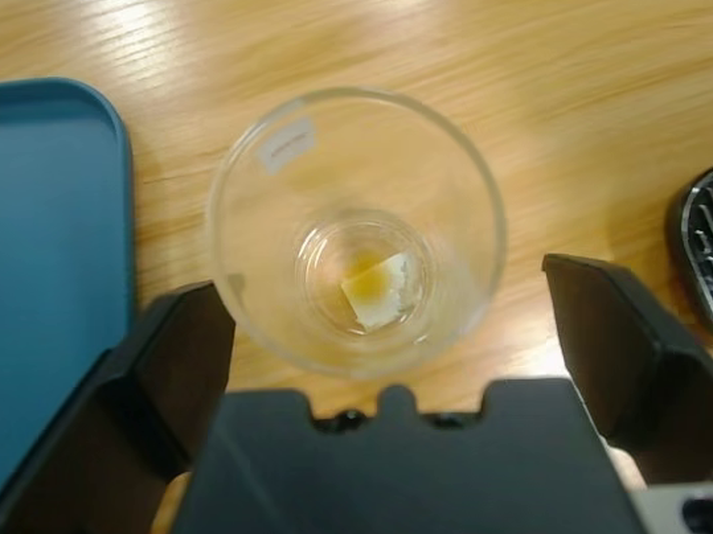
depth of the spot at pixel (134, 303)
A rough figure will do. Reply in plain English.
7 inches.
What distance is the little coffee near (377, 283) from the camera at? A rough figure will do. Reply in plain English.
Roughly 7 inches.
Is the spot at pixel (185, 153) nearer the camera than the spot at pixel (266, 190), or is it the reverse? Reply in plain English.
It's the spot at pixel (266, 190).
